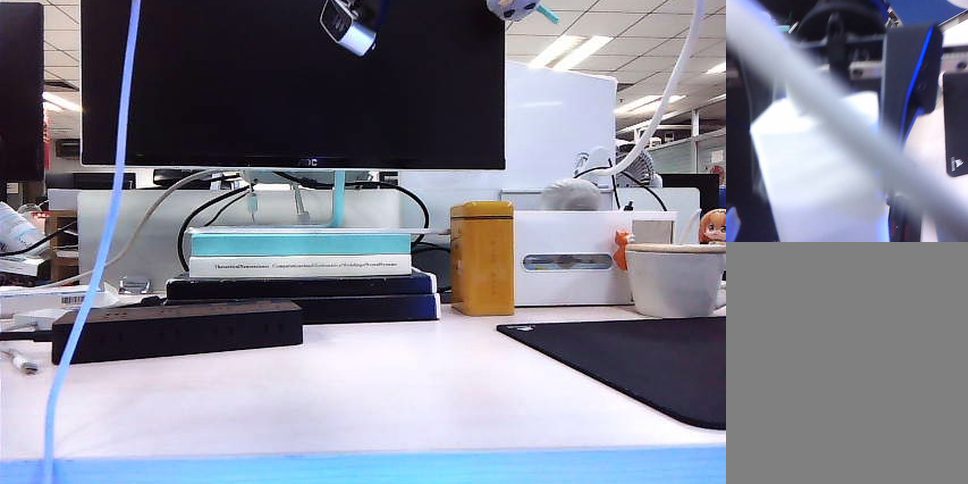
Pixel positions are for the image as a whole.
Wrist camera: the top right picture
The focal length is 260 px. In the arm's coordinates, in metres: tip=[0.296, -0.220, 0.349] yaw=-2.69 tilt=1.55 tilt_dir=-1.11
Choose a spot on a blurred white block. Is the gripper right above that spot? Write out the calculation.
Blurred white block: at (821, 167)
Where the gripper would land: (834, 209)
Error right in the picture: about 0.009 m (measured parallel to the ground, though from here the point appears left of the landing spot)
Error up in the picture: about 0.002 m
Picture right, in the arm's axes = (cos(yaw), sin(yaw)) = (cos(-2.69), sin(-2.69)) = (-0.900, -0.436)
Picture up, in the arm's axes = (-sin(yaw), cos(yaw)) = (0.436, -0.900)
Move = error right * picture right + error up * picture up = 0.009 * (-0.900, -0.436) + 0.002 * (0.436, -0.900) = (-0.007, -0.006) m
Target = tip + move = (0.296, -0.220) + (-0.007, -0.006) = (0.289, -0.226) m
Length of the move = sqrt((-0.007)^2 + (-0.006)^2) = 0.009 m
Lined up (within 0.02 m)? 0.009 < 0.02, so yes
